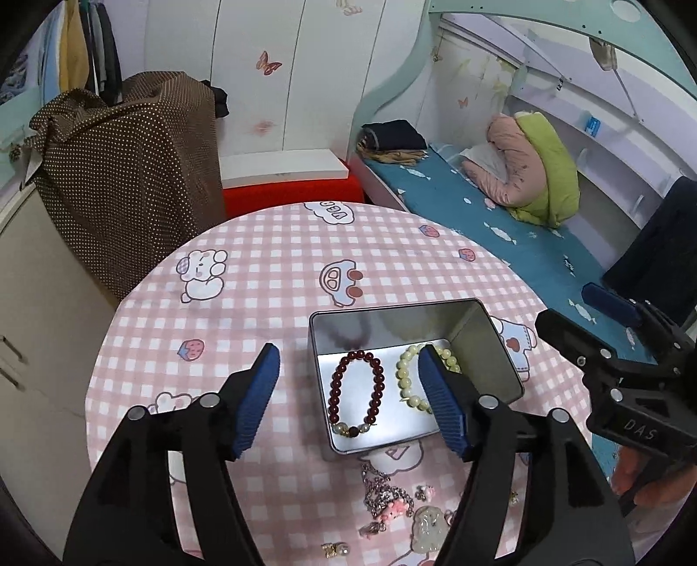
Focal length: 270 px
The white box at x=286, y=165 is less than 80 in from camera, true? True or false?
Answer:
True.
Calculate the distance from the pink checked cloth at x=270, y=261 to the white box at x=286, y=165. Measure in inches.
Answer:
40.9 in.
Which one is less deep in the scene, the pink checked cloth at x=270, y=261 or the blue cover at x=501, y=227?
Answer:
The pink checked cloth.
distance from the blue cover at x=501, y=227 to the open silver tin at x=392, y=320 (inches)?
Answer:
43.2 in.
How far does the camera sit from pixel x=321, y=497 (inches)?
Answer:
5.7 in.
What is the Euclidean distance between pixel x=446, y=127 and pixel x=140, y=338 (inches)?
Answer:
72.8 in.
